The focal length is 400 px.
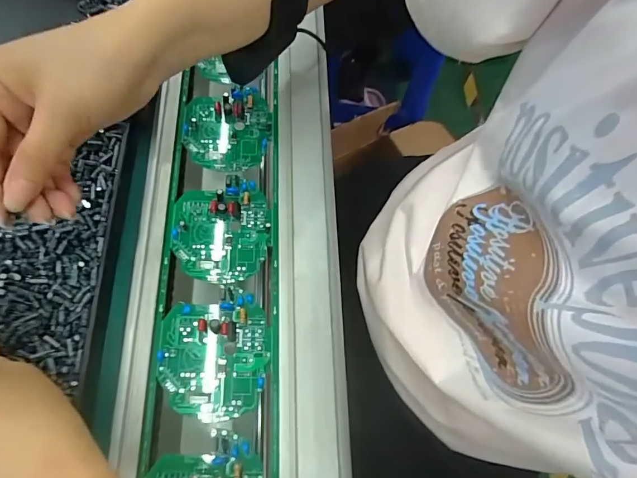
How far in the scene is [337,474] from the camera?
0.876 ft

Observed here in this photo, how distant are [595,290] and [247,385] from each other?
0.723 ft

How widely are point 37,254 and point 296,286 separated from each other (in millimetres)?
190

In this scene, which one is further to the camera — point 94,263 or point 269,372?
point 269,372

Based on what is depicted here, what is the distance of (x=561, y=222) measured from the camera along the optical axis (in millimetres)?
243

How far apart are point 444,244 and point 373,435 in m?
0.292

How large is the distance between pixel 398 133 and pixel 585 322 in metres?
1.005

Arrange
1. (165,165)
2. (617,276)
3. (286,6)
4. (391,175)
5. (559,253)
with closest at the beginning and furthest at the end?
(617,276) → (559,253) → (286,6) → (165,165) → (391,175)

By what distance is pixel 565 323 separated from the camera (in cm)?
21.9

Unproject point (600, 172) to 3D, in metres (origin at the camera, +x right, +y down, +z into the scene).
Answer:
(0.144, -0.034, 0.228)

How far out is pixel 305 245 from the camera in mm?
326

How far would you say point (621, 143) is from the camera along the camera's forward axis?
221 millimetres

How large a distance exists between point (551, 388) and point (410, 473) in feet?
0.915

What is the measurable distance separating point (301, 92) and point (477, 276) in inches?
9.38

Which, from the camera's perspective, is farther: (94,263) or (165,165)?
(165,165)

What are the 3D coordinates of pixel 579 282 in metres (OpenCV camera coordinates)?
(0.140, 0.024, 0.238)

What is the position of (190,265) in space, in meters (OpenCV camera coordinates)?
(-0.107, 0.022, 0.315)

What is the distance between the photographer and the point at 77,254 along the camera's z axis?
0.268m

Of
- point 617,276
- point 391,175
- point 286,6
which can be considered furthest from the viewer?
point 391,175

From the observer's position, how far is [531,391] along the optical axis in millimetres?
264

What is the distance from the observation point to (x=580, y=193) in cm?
23.4

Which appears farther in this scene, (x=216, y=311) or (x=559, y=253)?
(x=216, y=311)

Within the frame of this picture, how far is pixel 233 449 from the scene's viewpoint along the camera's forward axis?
26.7 centimetres
